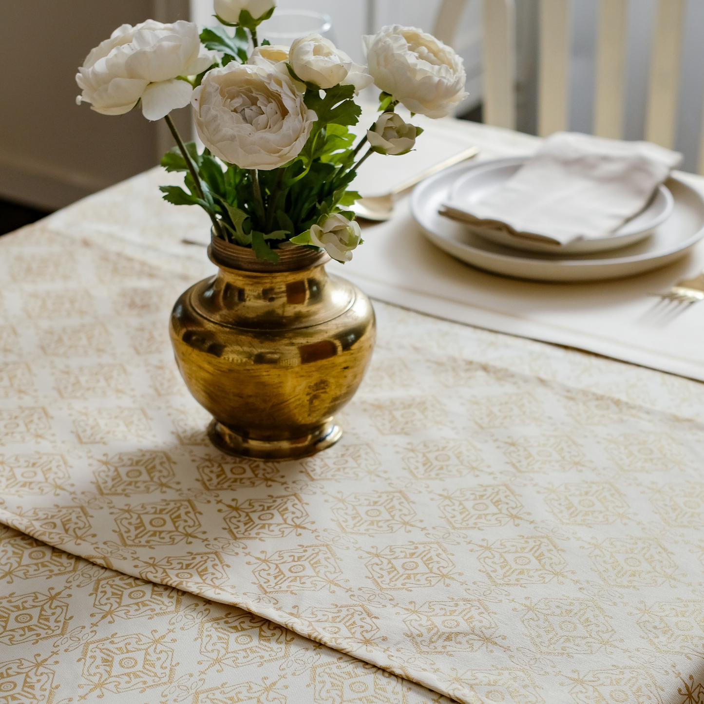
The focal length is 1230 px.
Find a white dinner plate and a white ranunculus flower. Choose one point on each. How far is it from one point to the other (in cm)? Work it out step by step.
White dinner plate: at (508, 167), depth ~ 119.0 cm
White ranunculus flower: at (142, 69), depth ~ 72.0 cm
Difference in the image plane ~ 27.5 cm
Depth difference = 119.0 - 72.0 = 47.0 cm
Distance = sqrt(difference in the image plane**2 + depth difference**2) = sqrt(27.5**2 + 47.0**2) = 54.5 cm
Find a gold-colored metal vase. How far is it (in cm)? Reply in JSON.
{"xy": [272, 349], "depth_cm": 80.6}
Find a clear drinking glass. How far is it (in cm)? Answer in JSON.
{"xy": [295, 26], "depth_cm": 124.4}
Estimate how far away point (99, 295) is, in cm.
106.2
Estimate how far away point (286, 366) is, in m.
0.808
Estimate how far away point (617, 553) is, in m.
0.786
